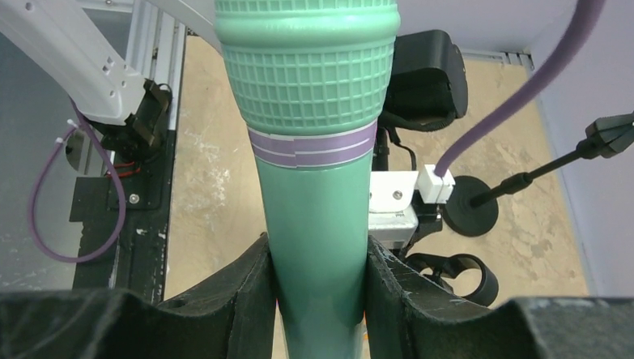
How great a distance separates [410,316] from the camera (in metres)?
0.064

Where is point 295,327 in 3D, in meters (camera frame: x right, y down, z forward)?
(-0.007, 0.051, 0.121)

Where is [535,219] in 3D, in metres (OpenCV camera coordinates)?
(0.402, 0.073, 0.631)

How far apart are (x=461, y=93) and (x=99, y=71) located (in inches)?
13.67

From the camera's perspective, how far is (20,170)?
0.502 m

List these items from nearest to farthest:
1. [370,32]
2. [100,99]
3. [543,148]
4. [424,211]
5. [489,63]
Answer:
[370,32] → [424,211] → [100,99] → [543,148] → [489,63]

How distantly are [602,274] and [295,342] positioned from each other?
72.2cm

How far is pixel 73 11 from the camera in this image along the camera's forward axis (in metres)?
0.319

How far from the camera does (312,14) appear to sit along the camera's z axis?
0.070 metres

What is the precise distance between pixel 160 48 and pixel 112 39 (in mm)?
80

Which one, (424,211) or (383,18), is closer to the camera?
(383,18)

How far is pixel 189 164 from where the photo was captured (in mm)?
556

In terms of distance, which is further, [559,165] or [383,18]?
[559,165]

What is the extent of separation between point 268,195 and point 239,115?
52.3 centimetres

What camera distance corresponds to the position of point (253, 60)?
77mm

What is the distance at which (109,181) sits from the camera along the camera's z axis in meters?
0.516

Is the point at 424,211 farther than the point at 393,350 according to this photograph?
Yes

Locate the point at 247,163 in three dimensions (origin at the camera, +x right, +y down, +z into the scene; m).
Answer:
(-0.112, -0.026, 0.573)

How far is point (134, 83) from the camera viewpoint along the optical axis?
41.4 cm

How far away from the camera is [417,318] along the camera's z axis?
60mm

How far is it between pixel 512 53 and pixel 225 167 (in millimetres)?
693

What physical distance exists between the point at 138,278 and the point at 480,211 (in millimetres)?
547

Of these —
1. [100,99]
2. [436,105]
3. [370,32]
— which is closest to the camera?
[370,32]
